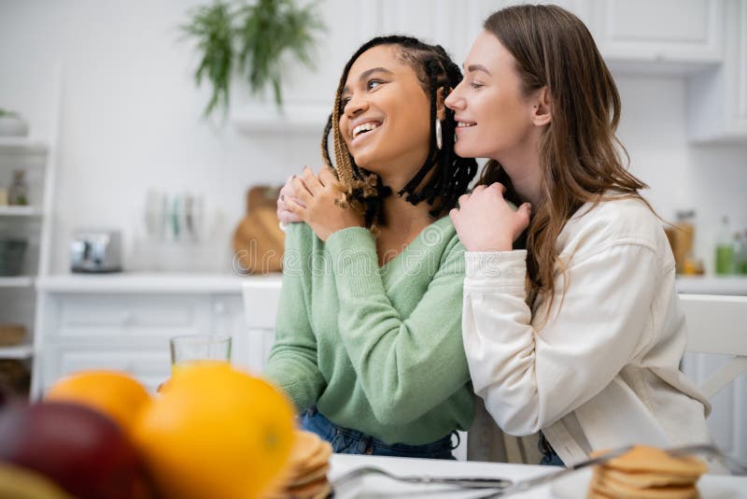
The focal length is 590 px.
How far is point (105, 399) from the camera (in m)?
0.391
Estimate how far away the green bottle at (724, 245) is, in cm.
287.1
